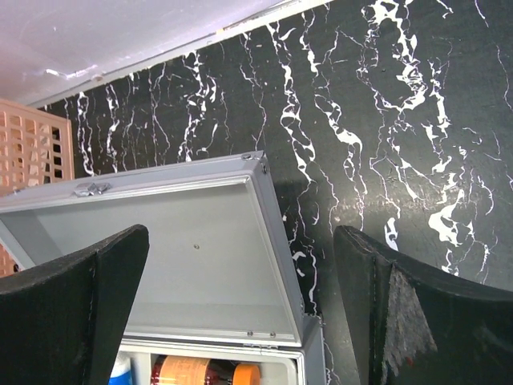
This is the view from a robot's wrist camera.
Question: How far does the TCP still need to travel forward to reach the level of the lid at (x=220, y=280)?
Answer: 4.3 cm

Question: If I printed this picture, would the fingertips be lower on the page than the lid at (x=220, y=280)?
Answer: No

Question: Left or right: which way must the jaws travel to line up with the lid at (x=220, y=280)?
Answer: Left

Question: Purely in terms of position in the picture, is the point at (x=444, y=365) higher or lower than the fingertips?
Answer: Lower

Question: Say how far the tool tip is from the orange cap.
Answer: 19.2 cm

